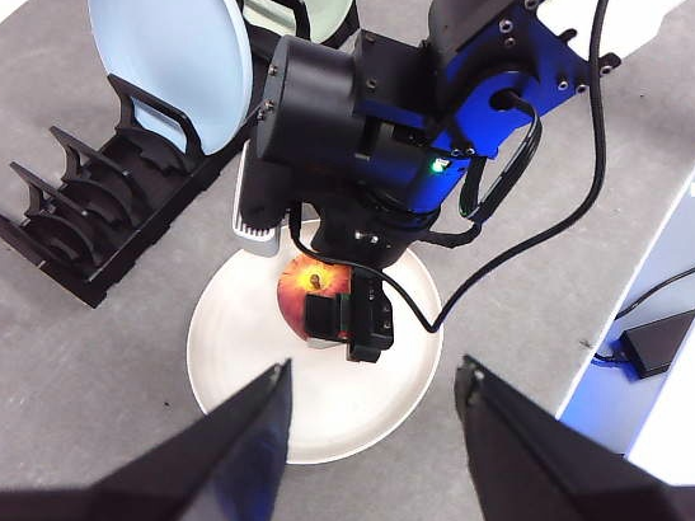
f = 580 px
Q: What depth would a depth sensor at the camera report for the blue plate located at [169, 37]?
A: 54.4cm.
Q: Could you estimate how far the apple located at [301, 290] is from the camera?
A: 39.2cm.
Q: How far does point [516, 113] lie from the point of view of this shot?
A: 25.5cm.
Q: Range to point [88, 482]?
A: 45.3cm.
Q: How much distance separates the camera from point [507, 320]?
A: 45.7cm.
